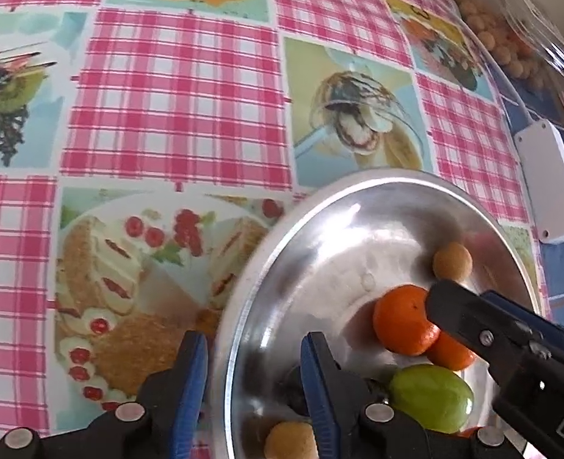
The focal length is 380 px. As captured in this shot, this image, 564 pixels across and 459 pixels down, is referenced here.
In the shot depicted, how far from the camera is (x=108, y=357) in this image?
5.70 inches

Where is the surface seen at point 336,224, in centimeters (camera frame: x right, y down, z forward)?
(2.8, -0.3, 19.0)

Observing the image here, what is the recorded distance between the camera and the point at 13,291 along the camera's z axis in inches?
5.33

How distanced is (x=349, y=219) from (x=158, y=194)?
0.099 metres

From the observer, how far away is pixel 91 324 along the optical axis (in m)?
0.147

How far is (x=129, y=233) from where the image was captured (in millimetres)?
164

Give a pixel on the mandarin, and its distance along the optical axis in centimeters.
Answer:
(403,318), 17.7 centimeters

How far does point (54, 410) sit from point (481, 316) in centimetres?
17.7

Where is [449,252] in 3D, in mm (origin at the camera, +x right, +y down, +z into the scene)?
(104, 14, 216)

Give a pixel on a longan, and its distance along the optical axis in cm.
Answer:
(291, 447), 14.5 cm

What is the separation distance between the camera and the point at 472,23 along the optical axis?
14.40 inches

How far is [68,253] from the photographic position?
15.0cm

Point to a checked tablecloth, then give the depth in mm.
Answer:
(177, 94), 195 mm

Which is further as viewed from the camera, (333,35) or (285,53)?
(333,35)

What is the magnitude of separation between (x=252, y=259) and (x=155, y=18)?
6.79 inches

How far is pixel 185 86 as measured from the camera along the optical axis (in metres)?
0.198

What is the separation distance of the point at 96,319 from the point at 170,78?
5.39 inches

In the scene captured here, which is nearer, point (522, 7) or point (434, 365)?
point (434, 365)

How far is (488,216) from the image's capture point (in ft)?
0.718

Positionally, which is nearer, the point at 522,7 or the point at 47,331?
the point at 47,331
